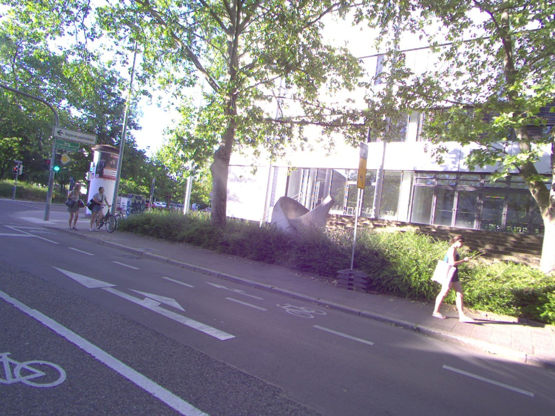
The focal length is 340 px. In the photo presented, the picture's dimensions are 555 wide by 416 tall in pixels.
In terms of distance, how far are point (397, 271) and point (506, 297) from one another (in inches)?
88.8

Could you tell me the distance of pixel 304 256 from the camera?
9570mm

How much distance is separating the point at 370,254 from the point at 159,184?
1876 inches

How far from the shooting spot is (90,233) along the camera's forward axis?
46.0ft

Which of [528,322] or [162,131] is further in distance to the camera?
[162,131]

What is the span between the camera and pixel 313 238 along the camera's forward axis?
9.81 meters

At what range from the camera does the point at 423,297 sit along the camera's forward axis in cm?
767

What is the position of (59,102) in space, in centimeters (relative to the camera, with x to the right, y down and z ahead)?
(-2258, -1056, 3749)

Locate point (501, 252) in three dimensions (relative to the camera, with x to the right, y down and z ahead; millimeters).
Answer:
(8717, 1650, 12733)

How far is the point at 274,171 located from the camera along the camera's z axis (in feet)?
88.5

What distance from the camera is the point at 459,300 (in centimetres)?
640

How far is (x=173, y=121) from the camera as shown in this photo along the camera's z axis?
17601mm

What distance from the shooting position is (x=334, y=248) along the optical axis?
9000 mm

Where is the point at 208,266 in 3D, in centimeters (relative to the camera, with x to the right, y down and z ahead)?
(-188, 157, 956)

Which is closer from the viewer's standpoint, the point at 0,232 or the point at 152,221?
the point at 0,232

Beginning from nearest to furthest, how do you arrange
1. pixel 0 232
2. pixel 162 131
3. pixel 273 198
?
pixel 0 232 < pixel 162 131 < pixel 273 198

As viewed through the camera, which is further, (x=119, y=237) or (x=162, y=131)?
(x=162, y=131)

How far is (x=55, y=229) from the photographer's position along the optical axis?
46.5 ft

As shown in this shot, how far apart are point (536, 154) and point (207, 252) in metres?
9.57

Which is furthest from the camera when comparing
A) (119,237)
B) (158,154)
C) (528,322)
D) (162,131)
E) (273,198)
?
(158,154)

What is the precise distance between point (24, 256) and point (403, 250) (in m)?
8.89

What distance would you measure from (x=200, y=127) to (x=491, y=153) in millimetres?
11383

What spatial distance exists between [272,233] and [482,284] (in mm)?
5768
